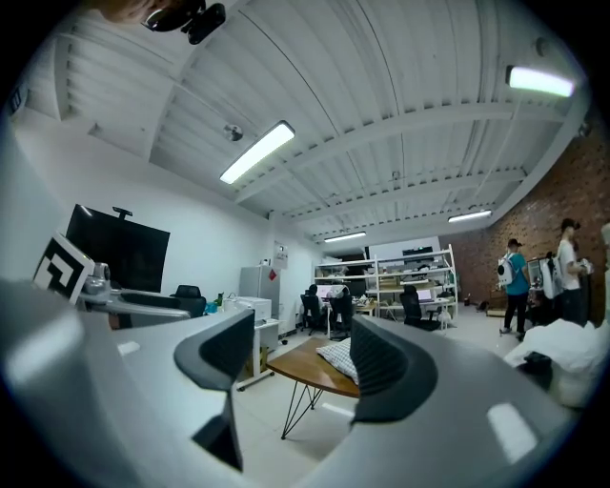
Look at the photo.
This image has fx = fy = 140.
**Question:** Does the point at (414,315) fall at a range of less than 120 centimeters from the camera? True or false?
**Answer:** False

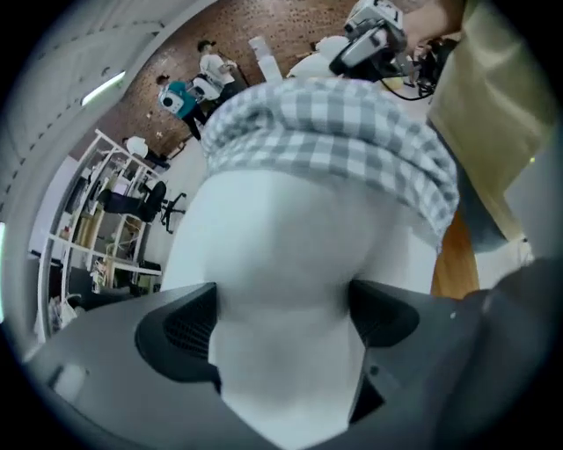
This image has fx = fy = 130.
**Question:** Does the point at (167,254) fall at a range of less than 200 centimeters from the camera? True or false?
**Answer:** True

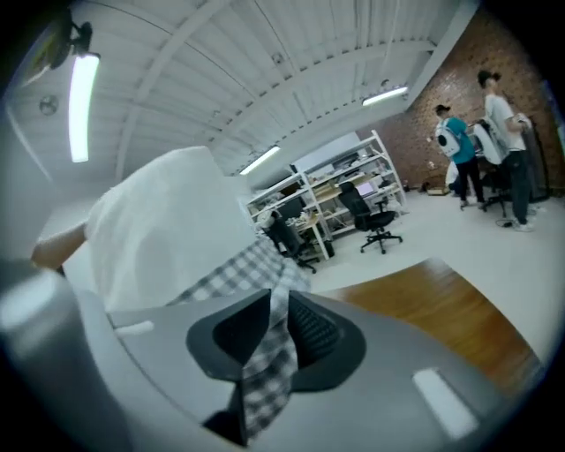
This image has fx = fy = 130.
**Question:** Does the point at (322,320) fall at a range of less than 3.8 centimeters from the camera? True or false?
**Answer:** False

